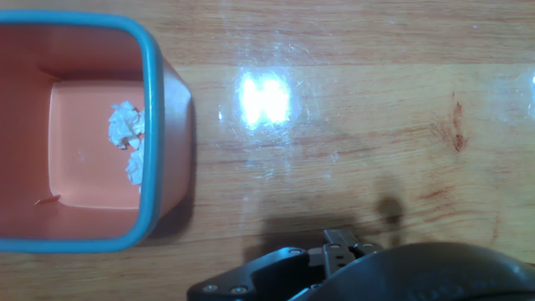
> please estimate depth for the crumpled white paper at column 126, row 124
36.6 centimeters
